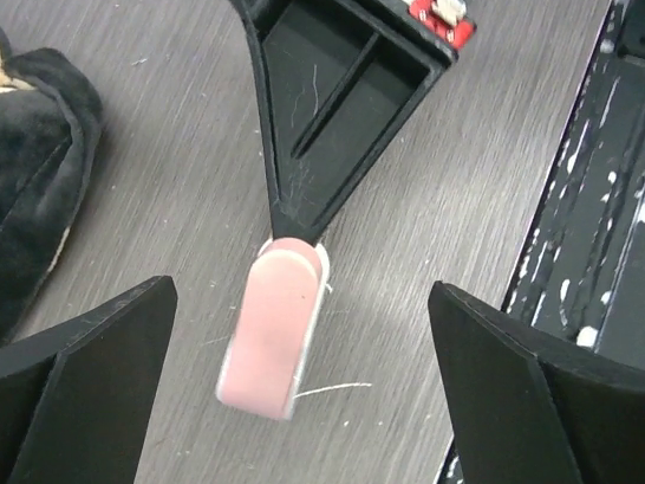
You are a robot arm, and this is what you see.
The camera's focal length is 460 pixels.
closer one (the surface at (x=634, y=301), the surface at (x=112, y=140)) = surface at (x=634, y=301)
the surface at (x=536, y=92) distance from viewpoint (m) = 0.35
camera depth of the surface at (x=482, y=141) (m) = 0.35
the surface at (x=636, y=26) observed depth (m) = 0.34
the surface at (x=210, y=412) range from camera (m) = 0.33
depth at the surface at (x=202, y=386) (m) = 0.33
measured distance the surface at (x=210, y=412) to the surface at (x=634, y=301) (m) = 0.30
